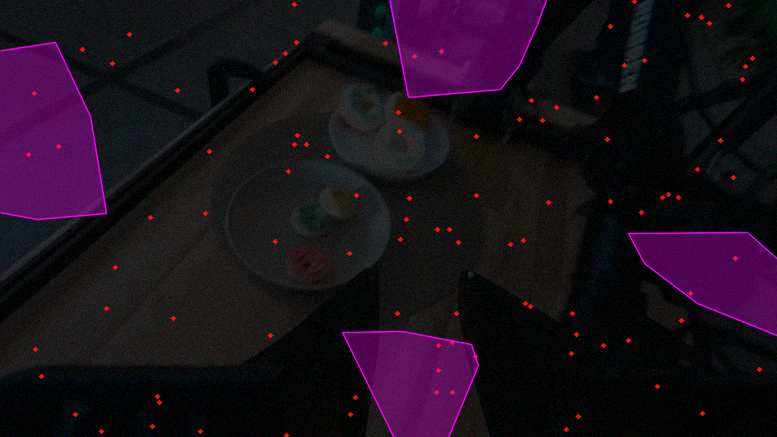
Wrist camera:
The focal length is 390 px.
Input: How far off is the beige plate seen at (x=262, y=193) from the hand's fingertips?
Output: 443mm
